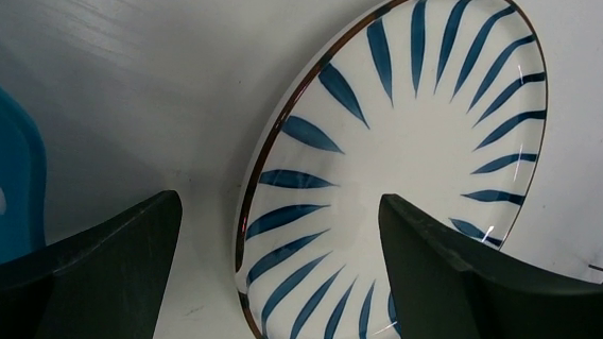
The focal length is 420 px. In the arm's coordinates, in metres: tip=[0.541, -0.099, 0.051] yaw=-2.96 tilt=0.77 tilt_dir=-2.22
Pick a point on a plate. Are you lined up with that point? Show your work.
Plate: pixel (420, 106)
Spot straight below the gripper: (261, 187)
Offset right in the image ≈ 0.086 m
Offset up in the image ≈ 0.018 m
Image right, in the arm's axes = (cos(yaw), sin(yaw)) = (cos(-2.96), sin(-2.96)) = (-0.984, -0.181)
Image up, in the arm's axes = (-sin(yaw), cos(yaw)) = (0.181, -0.984)
Move = offset right × image right + offset up × image up = 0.086 × (-0.984, -0.181) + 0.018 × (0.181, -0.984) = (-0.081, -0.033) m
Target = tip + move = (0.541, -0.099) + (-0.081, -0.033) = (0.460, -0.132) m
Length of the move = √((-0.081)² + (-0.033)²) = 0.087 m
Lined up (within 0.02 m)? 0.087 ≥ 0.02, so no
